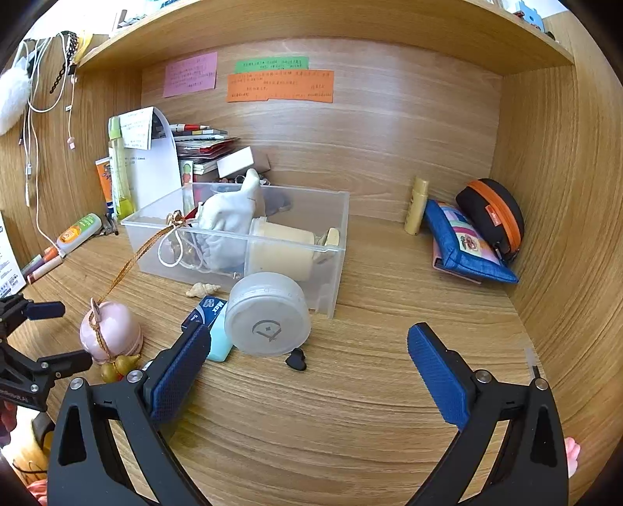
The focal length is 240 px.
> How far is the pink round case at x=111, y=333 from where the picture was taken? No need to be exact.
15 cm
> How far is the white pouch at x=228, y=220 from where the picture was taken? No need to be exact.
23 cm
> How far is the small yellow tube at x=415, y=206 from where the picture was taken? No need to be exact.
38 cm
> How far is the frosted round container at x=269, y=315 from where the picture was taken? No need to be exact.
16 cm
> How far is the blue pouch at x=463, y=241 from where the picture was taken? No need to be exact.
26 cm
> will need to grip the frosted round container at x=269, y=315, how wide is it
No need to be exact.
6 cm
